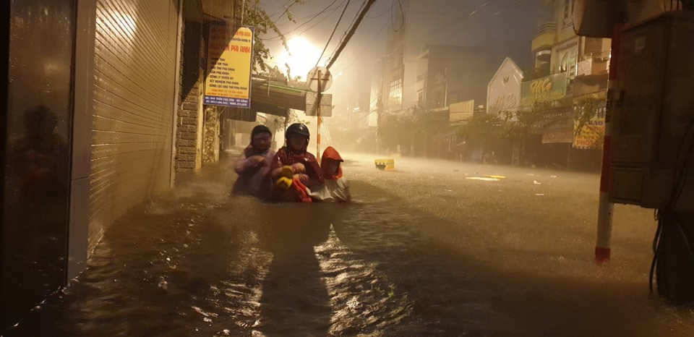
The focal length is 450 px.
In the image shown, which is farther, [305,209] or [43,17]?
[305,209]

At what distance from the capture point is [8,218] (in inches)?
84.8

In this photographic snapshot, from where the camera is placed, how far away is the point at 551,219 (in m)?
6.65

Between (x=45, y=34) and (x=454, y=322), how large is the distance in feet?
8.79

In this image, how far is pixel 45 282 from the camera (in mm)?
2531

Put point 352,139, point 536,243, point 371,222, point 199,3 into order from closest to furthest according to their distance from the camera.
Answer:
point 536,243 → point 371,222 → point 199,3 → point 352,139

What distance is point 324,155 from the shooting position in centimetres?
771

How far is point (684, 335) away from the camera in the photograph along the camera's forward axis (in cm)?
235

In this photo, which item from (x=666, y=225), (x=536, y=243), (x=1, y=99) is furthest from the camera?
(x=536, y=243)

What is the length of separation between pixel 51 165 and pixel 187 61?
1006 cm

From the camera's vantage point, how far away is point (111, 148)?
4.36 m

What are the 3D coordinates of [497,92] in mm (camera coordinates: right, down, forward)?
(12093, -6119, 36219)

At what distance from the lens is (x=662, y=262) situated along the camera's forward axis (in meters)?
2.83

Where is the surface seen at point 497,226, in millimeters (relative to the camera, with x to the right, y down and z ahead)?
(1934, 750, 5820)

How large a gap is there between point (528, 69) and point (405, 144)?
67.7 feet

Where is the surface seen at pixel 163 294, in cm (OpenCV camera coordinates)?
(-114, 78, 280)

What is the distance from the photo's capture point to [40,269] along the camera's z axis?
8.11 ft

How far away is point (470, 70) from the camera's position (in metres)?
49.9

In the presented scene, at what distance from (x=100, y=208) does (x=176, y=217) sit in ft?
5.25

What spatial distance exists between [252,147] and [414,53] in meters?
51.5

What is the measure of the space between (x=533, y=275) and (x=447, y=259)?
2.41ft

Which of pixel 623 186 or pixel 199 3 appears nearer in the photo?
pixel 623 186
